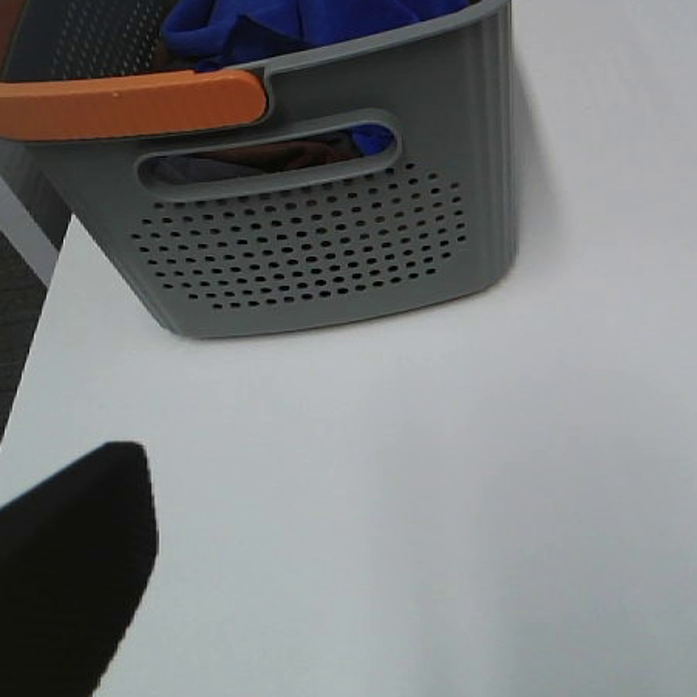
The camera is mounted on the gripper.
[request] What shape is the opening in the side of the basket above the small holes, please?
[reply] It is a long, narrow slot with rounded ends.
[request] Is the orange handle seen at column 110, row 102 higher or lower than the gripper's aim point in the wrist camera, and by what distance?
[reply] 3.4cm up
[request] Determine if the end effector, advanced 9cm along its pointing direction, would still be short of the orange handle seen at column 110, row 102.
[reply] yes
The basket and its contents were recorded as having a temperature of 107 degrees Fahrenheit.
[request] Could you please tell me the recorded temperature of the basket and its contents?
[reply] The recorded temperature is 107 degrees Fahrenheit.
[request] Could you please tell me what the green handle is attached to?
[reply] The handle is orange; it's on a basket.
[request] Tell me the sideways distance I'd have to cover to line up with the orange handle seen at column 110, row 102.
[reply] 13.6cm left
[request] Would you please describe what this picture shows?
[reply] A gray plastic basket with an orange handle holds blue and dark fabric on a white surface, with a black object at the lower left edge.
